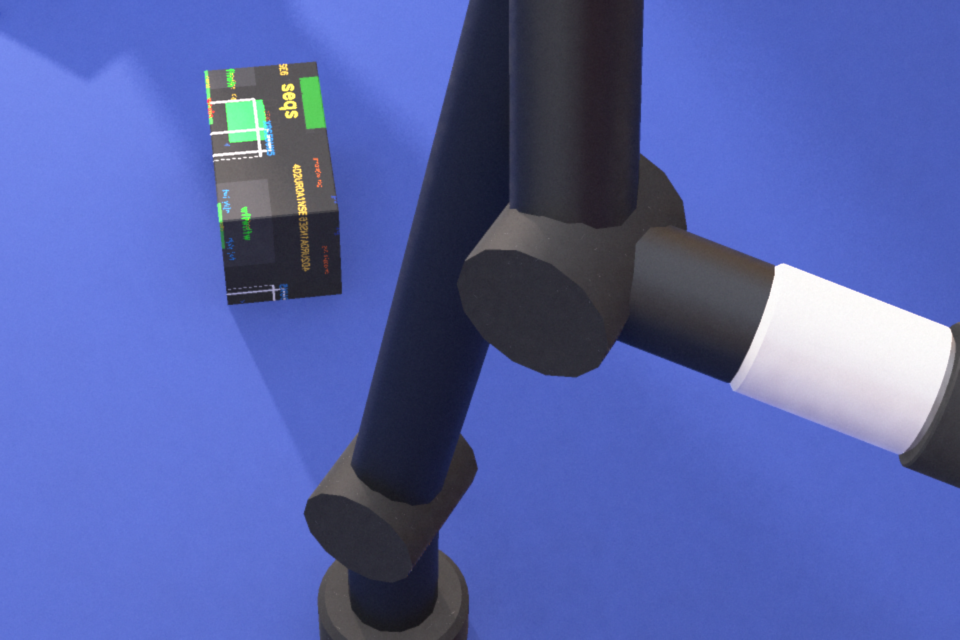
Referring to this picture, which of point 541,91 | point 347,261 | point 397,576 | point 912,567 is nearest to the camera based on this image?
point 541,91

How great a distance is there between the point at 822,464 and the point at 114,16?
59.4 cm

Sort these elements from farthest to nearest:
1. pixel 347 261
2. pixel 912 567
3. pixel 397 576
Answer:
pixel 347 261, pixel 912 567, pixel 397 576

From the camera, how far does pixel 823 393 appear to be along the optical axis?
2.488 ft

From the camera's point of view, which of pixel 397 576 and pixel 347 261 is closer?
pixel 397 576

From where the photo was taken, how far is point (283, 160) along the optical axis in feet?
4.179

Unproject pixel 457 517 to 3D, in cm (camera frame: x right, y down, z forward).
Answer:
(-1.3, 11.2, 119.4)

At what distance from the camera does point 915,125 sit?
1.415 metres

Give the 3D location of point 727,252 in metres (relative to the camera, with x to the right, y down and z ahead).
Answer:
(0.090, -0.025, 0.769)

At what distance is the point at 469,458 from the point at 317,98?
34.8cm

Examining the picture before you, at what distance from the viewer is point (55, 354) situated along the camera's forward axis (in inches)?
49.86

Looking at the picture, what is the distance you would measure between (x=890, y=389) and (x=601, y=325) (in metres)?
0.107

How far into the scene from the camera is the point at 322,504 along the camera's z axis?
1023 mm

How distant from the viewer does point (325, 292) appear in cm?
129.9

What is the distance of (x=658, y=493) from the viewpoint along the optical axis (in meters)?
1.208

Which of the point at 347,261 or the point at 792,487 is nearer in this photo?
the point at 792,487

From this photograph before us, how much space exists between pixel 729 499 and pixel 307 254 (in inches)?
11.48

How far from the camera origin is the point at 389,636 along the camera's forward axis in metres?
1.099

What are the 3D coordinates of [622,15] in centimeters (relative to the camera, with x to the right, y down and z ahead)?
(4.9, -10.4, 72.0)

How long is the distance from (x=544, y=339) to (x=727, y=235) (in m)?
0.598

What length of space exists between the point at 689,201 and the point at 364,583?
406 millimetres

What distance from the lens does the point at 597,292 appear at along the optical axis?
2.427ft
